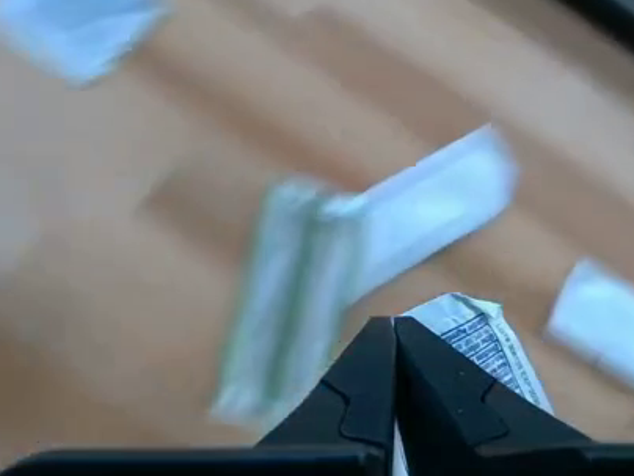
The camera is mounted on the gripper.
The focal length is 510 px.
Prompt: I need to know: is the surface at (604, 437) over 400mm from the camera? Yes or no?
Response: no

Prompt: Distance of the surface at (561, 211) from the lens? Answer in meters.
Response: 0.209m

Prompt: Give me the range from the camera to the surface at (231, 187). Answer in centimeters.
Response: 20.1cm

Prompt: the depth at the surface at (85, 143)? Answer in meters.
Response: 0.200m

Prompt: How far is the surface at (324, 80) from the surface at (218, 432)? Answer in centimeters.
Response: 14.4cm

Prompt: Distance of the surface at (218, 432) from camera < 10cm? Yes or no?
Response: no

